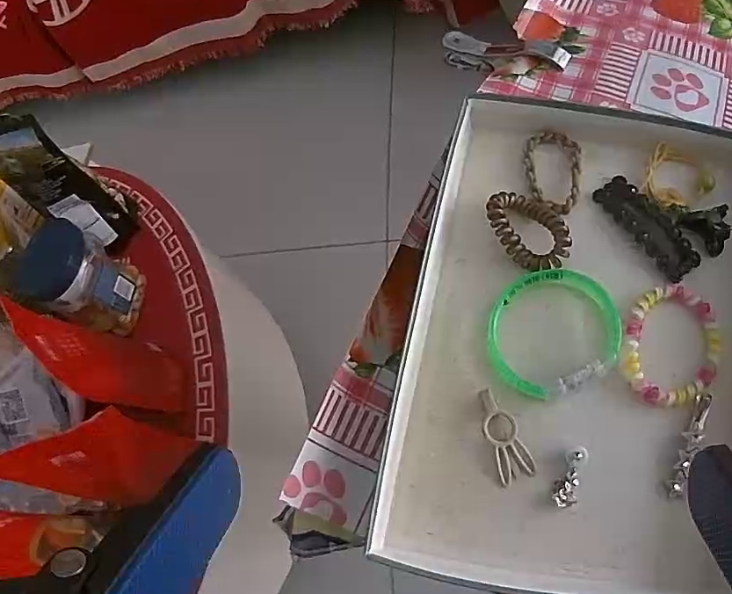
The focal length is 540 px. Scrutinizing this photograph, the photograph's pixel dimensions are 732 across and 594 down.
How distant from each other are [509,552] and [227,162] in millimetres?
1028

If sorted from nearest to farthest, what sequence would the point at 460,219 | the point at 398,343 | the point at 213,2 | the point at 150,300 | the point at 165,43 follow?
1. the point at 398,343
2. the point at 460,219
3. the point at 150,300
4. the point at 213,2
5. the point at 165,43

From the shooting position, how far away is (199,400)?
22.51 inches

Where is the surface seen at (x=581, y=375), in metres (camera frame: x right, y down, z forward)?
(0.116, 0.044, 0.277)

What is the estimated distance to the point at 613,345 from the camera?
278mm

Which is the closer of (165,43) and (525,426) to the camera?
(525,426)

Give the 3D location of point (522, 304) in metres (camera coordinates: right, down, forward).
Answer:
(0.092, 0.005, 0.309)

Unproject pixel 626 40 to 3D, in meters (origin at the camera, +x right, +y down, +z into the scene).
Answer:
(0.206, -0.213, 0.371)

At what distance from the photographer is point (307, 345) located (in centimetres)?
93.9

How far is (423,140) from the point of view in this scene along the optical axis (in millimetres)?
1021

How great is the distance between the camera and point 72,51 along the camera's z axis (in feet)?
3.624

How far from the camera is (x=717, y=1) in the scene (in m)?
0.366

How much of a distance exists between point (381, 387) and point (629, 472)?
0.149 metres

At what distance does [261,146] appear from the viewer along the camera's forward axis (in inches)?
43.78

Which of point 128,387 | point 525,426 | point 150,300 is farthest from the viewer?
point 150,300

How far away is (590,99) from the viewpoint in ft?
1.178

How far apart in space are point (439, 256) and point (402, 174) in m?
0.712

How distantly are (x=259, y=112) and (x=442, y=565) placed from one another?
107.6cm

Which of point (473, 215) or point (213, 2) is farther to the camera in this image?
point (213, 2)

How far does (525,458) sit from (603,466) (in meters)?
0.044

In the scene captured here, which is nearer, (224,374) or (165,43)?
(224,374)

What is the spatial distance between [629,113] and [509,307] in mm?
153

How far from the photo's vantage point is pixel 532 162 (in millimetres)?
337
